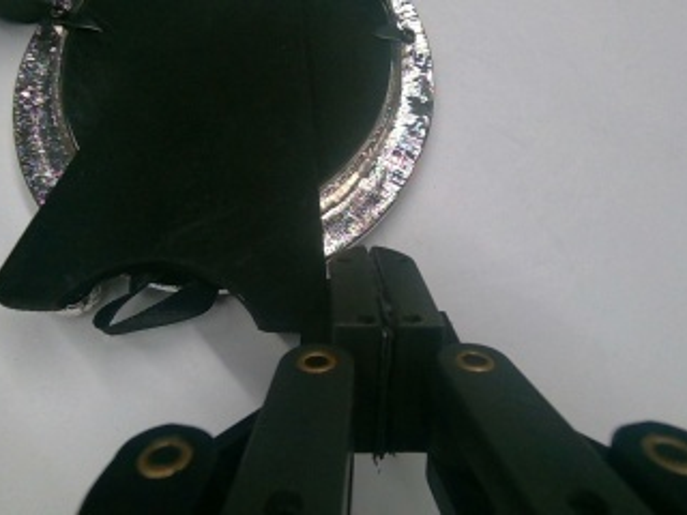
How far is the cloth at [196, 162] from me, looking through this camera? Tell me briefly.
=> Estimated at 10.9 cm.
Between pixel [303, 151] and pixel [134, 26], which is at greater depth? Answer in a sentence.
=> Pixel [134, 26] is further.
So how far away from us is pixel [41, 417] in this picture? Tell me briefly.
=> 9.6 cm.
